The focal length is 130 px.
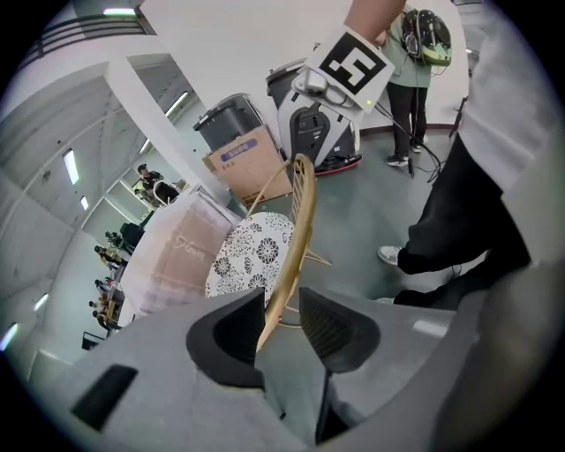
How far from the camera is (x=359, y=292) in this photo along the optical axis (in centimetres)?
61.3

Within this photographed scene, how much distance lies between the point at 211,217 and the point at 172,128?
4.313 ft

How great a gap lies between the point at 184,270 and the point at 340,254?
2.760 ft

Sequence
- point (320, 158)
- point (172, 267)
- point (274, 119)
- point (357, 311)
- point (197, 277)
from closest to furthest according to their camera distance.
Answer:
point (357, 311) < point (320, 158) < point (172, 267) < point (197, 277) < point (274, 119)

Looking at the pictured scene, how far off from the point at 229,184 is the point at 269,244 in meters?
1.12

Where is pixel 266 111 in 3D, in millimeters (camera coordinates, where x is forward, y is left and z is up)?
(1328, 201, 1352)

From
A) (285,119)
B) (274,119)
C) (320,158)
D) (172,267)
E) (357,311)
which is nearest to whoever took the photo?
(357,311)

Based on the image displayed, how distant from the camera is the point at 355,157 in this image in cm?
114.1

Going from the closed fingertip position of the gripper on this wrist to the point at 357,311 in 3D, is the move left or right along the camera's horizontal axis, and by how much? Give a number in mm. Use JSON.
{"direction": "right", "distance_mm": 29}

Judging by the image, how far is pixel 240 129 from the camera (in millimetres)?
1072

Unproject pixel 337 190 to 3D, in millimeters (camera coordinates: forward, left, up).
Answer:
(1113, -486, 292)

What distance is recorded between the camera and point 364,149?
4.319ft

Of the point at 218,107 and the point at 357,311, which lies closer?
the point at 357,311

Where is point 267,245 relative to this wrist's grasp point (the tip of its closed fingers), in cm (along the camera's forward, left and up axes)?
(34.4, 5.9, -2.5)

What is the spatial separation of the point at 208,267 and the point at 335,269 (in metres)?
0.70

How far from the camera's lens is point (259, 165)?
1.15 meters

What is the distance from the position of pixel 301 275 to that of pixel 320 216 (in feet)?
1.56

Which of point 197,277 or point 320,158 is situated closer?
point 320,158

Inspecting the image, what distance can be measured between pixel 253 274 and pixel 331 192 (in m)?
0.99

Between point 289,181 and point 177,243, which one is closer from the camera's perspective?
point 177,243

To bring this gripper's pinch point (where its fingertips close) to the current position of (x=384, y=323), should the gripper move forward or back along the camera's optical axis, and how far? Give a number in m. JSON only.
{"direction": "back", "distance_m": 0.069}

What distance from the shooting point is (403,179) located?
2.953 ft

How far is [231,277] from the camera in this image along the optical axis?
445 millimetres

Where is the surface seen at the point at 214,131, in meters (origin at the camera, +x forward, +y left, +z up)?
(1.069, 0.672, 0.895)

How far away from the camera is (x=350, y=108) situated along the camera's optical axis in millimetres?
131

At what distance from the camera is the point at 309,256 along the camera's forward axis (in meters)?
0.86

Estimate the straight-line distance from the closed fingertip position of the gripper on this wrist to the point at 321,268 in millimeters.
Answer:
745
